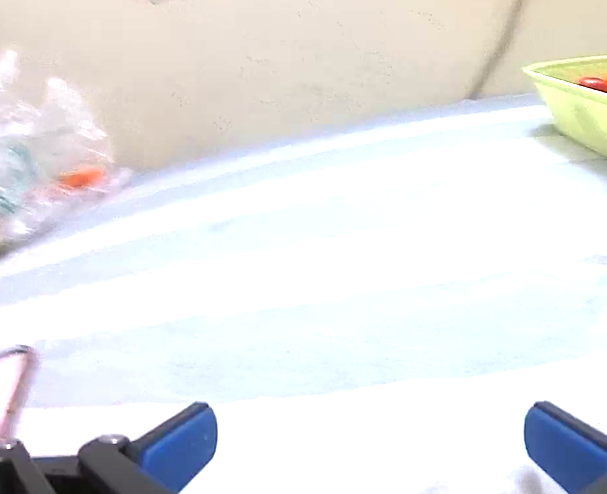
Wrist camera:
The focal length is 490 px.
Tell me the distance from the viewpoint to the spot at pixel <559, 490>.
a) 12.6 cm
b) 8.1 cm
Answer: a
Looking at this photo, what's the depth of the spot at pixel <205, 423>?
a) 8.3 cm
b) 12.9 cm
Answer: b
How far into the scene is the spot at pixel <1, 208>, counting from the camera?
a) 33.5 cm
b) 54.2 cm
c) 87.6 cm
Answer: b
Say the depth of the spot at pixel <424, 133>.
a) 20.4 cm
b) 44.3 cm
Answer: b
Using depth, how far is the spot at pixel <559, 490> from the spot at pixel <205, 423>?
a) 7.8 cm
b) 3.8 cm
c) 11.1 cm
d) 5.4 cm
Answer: c
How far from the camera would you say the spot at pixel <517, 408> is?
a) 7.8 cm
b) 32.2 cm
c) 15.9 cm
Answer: c
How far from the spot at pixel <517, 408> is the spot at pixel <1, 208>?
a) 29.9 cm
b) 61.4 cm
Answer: b
